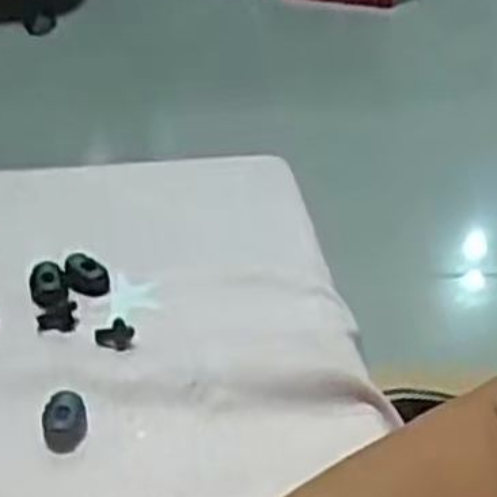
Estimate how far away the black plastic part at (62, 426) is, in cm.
41.5
